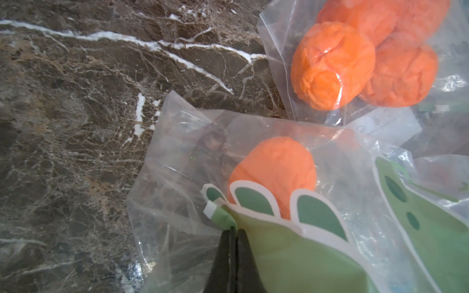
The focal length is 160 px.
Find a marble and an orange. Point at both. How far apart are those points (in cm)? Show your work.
Marble: pixel (95, 60), depth ~ 15.4 cm
Orange: pixel (333, 62), depth ~ 13.5 cm
Offset in the image plane ~ 21.2 cm
Depth offset = 15.4 - 13.5 = 1.9 cm
Distance = sqrt(offset in the image plane**2 + depth offset**2) = sqrt(21.2**2 + 1.9**2) = 21.3 cm
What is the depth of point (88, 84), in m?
0.149
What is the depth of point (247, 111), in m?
0.175
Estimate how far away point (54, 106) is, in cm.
14.1
